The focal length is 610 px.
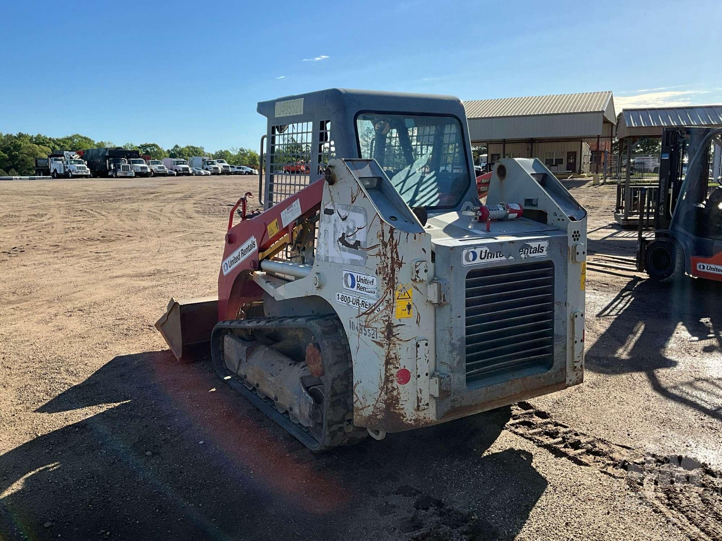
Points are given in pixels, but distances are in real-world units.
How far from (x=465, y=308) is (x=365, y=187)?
1007mm

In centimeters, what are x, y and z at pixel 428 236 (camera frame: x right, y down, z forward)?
(40, -20, 360)

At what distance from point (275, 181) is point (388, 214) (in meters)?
2.29

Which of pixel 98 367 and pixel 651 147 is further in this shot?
pixel 651 147

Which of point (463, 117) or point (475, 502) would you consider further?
point (463, 117)

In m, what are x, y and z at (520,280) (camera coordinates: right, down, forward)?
(1.08, 0.07, 4.09)

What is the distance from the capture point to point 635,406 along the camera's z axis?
5332mm

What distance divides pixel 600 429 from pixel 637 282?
6359 millimetres

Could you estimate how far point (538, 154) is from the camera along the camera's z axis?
41.8 metres

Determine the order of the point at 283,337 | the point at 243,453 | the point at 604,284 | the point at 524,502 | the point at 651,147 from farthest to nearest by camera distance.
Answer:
the point at 651,147 > the point at 604,284 > the point at 283,337 > the point at 243,453 > the point at 524,502

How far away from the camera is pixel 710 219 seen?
31.1 ft

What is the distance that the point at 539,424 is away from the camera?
4945 millimetres

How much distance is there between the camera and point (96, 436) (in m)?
4.96

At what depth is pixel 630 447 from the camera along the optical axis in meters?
4.56

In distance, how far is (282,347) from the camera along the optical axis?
5.48 m

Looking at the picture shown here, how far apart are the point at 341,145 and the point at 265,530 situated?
2810mm

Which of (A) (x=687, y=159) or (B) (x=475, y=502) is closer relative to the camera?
(B) (x=475, y=502)

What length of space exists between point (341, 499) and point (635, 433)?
2.47 m

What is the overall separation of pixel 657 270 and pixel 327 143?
24.7 feet

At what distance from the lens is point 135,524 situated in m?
3.69

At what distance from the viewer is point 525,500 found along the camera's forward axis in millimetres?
3832

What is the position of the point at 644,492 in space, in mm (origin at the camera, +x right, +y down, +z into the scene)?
(1838, 1441, 3928)

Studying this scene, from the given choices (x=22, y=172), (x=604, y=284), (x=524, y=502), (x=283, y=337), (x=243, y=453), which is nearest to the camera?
(x=524, y=502)
